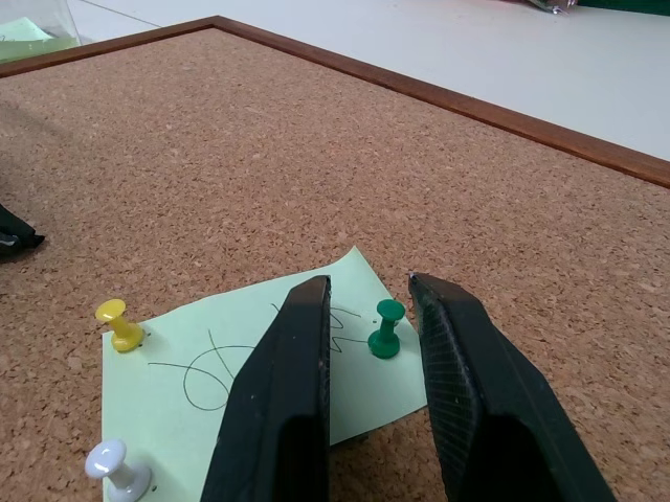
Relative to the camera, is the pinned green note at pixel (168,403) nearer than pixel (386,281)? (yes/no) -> yes
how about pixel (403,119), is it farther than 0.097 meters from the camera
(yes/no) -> yes
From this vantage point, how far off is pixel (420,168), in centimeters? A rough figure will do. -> 16 centimeters
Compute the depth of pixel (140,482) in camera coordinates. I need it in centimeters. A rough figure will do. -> 8 centimeters
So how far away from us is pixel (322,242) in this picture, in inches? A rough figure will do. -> 5 inches
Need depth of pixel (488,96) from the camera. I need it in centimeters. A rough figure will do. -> 24 centimeters
